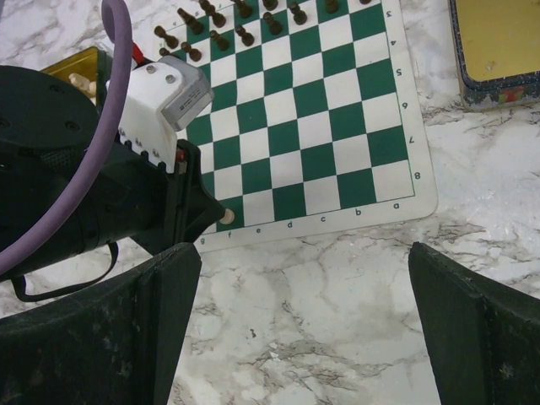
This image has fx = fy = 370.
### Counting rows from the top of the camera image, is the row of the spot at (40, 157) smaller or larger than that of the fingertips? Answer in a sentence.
The row number is smaller for the spot at (40, 157).

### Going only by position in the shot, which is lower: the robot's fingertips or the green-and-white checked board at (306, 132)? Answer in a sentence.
The robot's fingertips are lower in the shot.

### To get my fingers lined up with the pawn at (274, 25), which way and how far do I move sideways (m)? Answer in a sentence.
Relative to the jaws, the side-to-side position of the pawn at (274, 25) is 0.04 metres to the left.

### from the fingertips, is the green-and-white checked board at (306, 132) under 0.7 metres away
Yes.

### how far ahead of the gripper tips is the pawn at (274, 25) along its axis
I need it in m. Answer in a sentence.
The remaining forward travel before the fingers are even with the pawn at (274, 25) is 0.36 metres.

